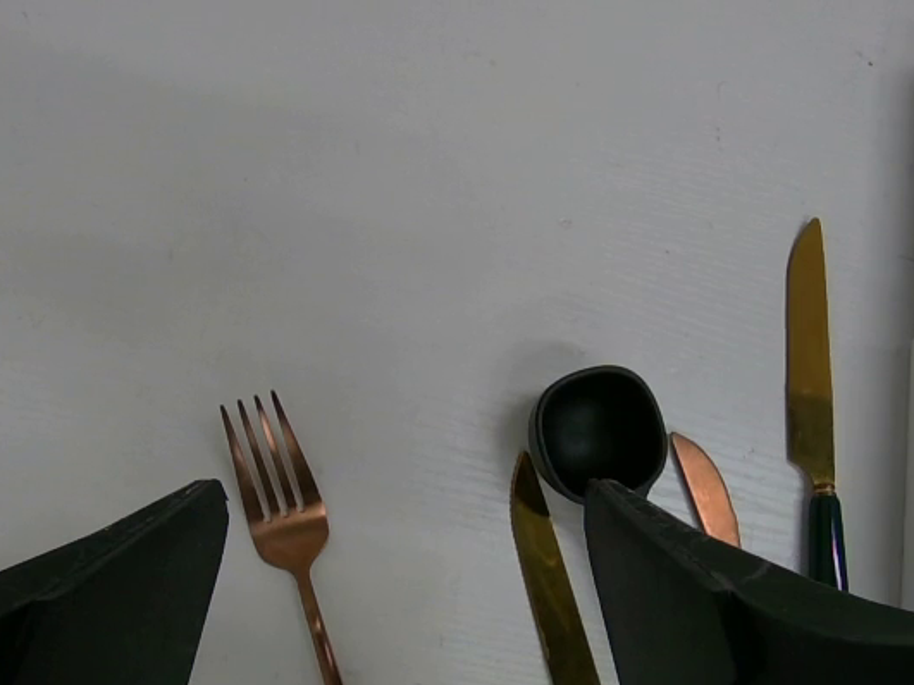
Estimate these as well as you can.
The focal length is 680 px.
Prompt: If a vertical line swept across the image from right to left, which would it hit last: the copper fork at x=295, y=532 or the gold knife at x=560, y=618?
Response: the copper fork

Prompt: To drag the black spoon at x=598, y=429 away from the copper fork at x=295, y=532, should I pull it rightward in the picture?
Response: yes

